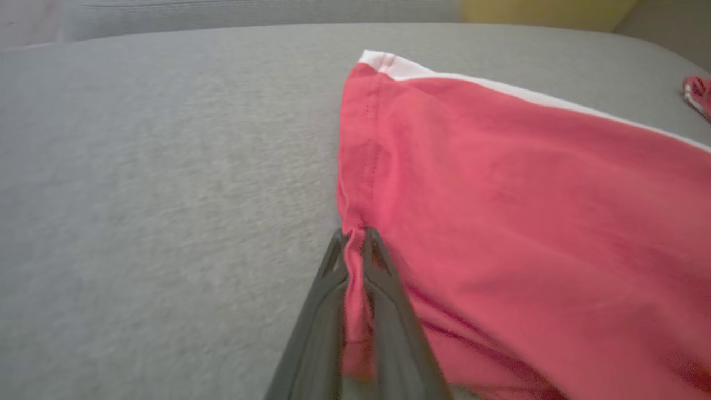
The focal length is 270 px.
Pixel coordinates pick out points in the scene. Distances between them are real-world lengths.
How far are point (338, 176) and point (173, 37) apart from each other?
17.3 centimetres

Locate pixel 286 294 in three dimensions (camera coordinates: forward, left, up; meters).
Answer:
(0.094, 0.024, -0.029)

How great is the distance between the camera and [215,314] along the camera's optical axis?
0.290ft

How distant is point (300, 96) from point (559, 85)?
196mm

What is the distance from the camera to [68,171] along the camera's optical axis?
0.109 meters

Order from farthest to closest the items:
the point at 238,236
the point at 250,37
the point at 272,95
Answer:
the point at 250,37
the point at 272,95
the point at 238,236

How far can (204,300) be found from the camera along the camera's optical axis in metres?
0.090

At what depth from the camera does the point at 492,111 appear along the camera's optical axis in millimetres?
135

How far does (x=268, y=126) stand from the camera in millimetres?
136

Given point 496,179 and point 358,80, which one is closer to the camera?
point 496,179

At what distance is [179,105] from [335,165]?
0.292 ft

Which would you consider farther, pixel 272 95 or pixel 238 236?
pixel 272 95

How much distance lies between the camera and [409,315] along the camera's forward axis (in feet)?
0.218

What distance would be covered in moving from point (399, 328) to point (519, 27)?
1.161ft

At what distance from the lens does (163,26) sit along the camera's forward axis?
0.288m

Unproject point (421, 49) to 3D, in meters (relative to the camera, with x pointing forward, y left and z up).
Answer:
(0.207, -0.051, 0.124)

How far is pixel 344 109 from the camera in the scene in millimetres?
135

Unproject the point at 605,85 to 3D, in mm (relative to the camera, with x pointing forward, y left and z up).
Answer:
(215, -207, 104)

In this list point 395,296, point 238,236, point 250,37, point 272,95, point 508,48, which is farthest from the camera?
point 508,48

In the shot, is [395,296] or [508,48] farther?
[508,48]

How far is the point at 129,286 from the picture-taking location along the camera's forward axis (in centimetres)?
8.9

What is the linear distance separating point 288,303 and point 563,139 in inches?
5.73

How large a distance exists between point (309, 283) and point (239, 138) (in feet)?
0.259
